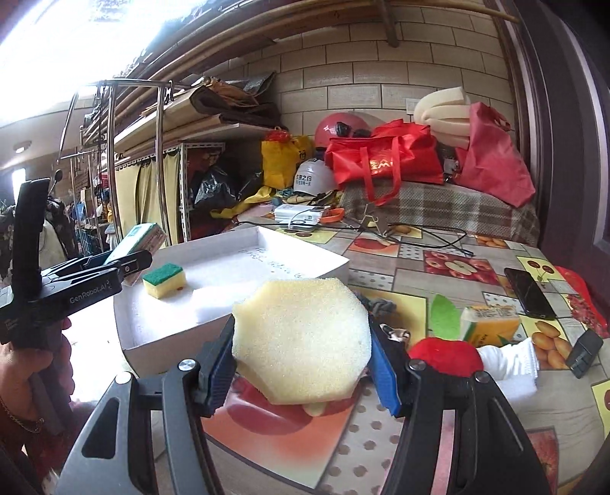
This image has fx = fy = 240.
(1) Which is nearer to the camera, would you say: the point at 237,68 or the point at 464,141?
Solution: The point at 464,141.
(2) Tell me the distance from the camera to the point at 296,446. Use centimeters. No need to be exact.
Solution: 13 centimetres.
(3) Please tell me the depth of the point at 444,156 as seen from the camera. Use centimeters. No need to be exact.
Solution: 74 centimetres.
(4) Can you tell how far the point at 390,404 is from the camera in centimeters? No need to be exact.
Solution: 6 centimetres.
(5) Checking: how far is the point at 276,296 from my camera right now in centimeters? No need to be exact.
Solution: 11 centimetres.
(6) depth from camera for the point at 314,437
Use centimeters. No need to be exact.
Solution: 14 centimetres.
